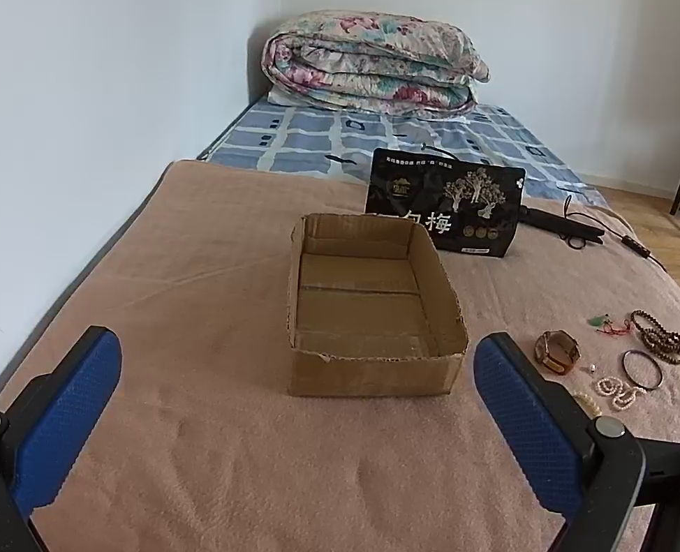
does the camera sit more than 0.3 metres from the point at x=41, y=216 yep
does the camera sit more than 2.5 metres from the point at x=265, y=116 nope
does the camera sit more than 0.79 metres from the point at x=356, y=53 yep
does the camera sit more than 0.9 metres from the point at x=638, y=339 nope
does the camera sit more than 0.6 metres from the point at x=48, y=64 nope
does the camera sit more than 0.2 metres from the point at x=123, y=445 yep
